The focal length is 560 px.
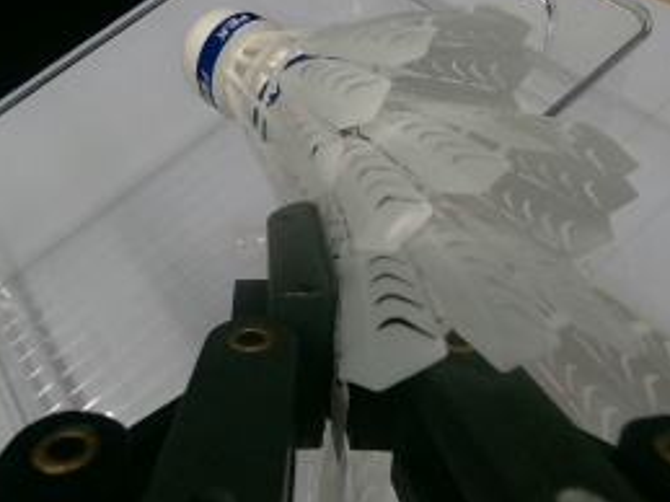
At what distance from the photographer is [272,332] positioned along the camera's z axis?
0.074 m

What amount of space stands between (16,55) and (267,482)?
409mm

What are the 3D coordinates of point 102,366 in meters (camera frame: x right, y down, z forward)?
(-0.101, 0.050, 0.235)

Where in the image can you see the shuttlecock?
(376, 122)

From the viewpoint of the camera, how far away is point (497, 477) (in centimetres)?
5.4

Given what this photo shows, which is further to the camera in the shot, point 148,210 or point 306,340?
point 148,210

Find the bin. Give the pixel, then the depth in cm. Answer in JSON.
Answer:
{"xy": [50, 226], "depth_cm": 27.8}

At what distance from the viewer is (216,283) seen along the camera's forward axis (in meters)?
0.244

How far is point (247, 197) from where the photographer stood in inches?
10.43

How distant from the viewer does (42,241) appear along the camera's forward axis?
27.4cm

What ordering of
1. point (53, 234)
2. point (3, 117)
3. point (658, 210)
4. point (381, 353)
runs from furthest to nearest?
point (3, 117) → point (53, 234) → point (658, 210) → point (381, 353)

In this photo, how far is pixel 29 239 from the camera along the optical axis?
277 millimetres

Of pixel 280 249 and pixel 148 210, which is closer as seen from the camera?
pixel 280 249

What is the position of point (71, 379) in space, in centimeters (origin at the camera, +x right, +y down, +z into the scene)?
(-11.4, 5.6, 23.4)

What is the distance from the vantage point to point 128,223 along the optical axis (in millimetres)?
270

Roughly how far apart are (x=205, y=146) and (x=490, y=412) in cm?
24.9

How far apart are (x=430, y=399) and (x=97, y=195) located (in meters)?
0.259

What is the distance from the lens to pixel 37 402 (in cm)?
23.1
